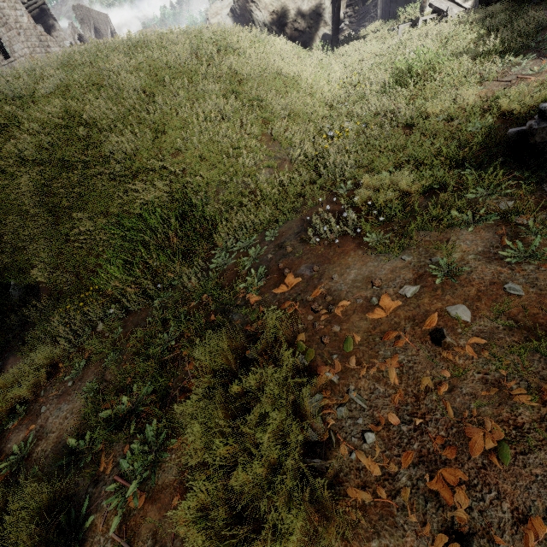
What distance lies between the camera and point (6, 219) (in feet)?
15.6

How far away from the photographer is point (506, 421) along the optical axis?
1.17 meters

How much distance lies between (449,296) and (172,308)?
244cm

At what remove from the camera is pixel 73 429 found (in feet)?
7.26

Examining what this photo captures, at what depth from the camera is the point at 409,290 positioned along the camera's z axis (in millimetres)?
1776

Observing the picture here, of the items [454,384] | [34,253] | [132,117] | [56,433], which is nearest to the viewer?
[454,384]

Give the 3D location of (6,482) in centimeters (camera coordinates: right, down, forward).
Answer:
(-207, 162, 212)

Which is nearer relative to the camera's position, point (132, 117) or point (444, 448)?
point (444, 448)

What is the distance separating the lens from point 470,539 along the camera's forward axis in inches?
39.1

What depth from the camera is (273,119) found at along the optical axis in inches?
166

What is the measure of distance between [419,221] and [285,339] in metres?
1.36

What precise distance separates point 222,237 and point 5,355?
350 cm

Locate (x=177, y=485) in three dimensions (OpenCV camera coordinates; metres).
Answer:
(-0.54, 1.20, 1.55)

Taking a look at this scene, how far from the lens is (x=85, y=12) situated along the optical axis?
98.4 ft

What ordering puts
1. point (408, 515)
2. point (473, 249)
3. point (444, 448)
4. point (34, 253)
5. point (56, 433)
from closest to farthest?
point (408, 515), point (444, 448), point (473, 249), point (56, 433), point (34, 253)

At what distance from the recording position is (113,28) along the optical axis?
34812mm

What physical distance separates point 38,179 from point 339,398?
17.8 feet

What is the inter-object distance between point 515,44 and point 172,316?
19.3ft

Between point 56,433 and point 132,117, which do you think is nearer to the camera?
point 56,433

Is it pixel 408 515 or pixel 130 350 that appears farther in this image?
pixel 130 350

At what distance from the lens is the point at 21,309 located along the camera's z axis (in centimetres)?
434

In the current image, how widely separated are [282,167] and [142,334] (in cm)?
284

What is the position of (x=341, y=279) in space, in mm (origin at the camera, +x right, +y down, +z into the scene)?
(528, 43, 2127)
